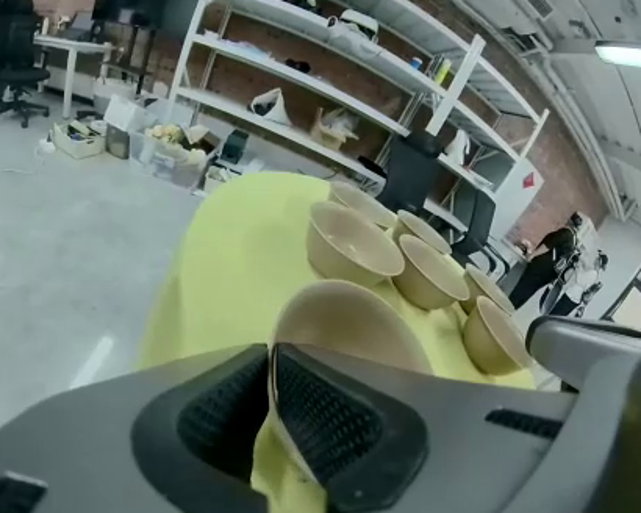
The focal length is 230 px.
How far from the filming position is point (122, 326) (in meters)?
0.716

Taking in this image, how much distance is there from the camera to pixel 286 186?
40.5 centimetres

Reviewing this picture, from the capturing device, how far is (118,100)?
1081 millimetres

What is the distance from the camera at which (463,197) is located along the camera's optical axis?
266.4cm

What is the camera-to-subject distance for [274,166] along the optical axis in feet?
7.400

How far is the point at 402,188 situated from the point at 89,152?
243.3 centimetres

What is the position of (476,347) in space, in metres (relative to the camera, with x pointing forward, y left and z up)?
(0.279, -0.197, -0.116)

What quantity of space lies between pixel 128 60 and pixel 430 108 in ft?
10.430

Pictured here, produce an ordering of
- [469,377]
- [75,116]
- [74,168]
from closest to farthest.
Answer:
1. [469,377]
2. [74,168]
3. [75,116]

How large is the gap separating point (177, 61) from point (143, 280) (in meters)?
2.366

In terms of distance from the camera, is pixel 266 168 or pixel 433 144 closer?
pixel 433 144

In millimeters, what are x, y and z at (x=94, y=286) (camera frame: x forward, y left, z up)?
(726, 935, -160)

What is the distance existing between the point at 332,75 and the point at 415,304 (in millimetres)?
2488

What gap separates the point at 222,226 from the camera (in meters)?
0.238

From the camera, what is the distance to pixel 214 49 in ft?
5.355

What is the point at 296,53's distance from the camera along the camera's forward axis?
71.61 inches

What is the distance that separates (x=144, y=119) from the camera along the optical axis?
1287 millimetres

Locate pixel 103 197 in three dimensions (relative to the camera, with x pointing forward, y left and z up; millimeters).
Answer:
(1050, 1315, 338)

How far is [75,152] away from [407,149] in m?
2.511

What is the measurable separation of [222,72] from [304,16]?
1.112 meters

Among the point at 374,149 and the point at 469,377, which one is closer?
the point at 469,377

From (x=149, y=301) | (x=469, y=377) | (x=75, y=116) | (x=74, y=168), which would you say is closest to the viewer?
(x=469, y=377)

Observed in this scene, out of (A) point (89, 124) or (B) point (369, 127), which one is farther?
(B) point (369, 127)
